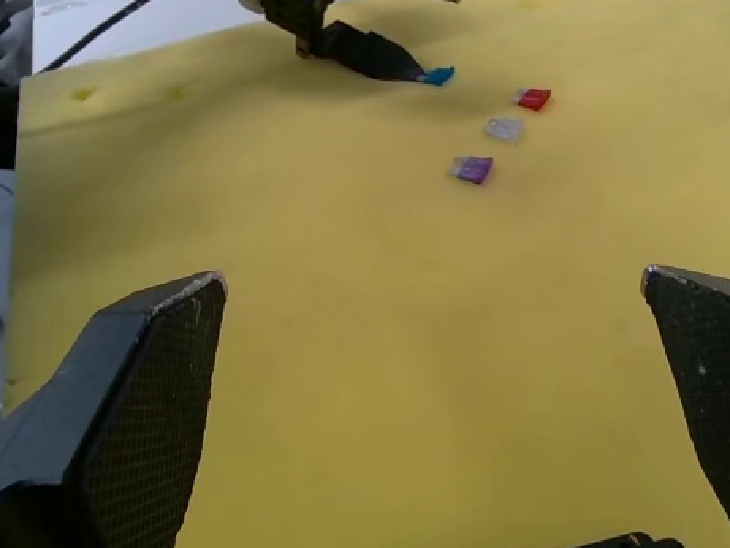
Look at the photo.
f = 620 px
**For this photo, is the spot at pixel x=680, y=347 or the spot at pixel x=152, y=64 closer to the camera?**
the spot at pixel x=680, y=347

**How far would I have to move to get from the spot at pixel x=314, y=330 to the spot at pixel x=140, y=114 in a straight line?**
about 19.1 centimetres

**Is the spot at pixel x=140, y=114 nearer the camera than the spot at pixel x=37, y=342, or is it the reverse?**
the spot at pixel x=37, y=342

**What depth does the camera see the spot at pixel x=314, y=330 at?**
about 23.7 centimetres

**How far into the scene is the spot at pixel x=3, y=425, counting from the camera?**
about 6.2 centimetres

